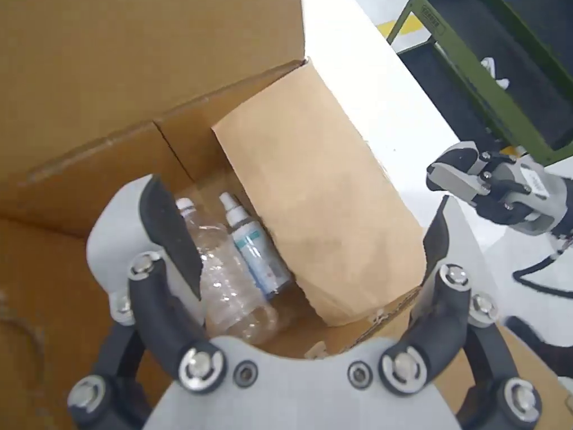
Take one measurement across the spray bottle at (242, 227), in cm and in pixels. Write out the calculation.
True span ~ 13.7 cm
Edge pixels: (222, 193), (280, 290)
Apparent span = sqrt((280 - 222)**2 + (290 - 193)**2) = 113 px
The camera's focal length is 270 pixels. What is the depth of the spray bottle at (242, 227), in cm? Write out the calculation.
Depth = focal length * true span / apparent span = 270 * 13.7 / 113 = 32.7 cm
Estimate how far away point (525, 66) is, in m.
0.91
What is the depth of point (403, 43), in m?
1.29
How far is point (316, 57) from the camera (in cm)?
48.3
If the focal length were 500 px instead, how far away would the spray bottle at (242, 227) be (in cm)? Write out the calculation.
Depth = focal length * true span / apparent span = 500 * 13.7 / 113 = 60.6 cm
